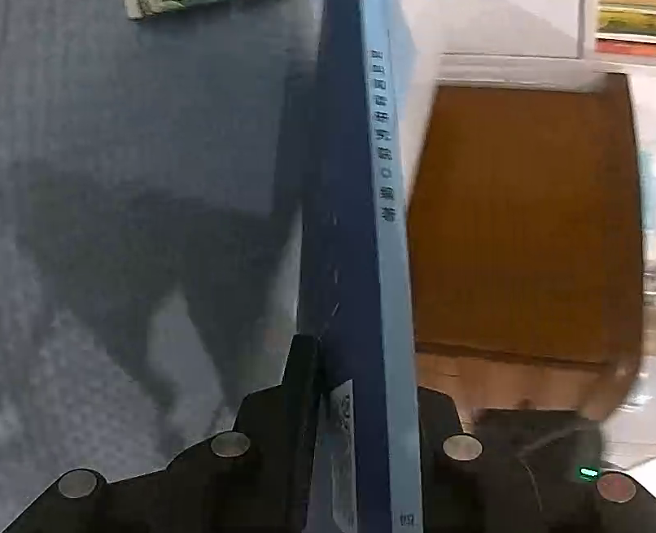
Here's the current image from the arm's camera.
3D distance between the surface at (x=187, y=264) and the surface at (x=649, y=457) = 1.199 metres
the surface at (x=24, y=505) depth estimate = 0.112 metres
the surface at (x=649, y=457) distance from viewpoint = 0.940 metres
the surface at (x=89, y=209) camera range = 0.130 metres
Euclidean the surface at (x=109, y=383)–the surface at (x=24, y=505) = 0.049 metres
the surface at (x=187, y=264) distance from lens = 0.174 metres
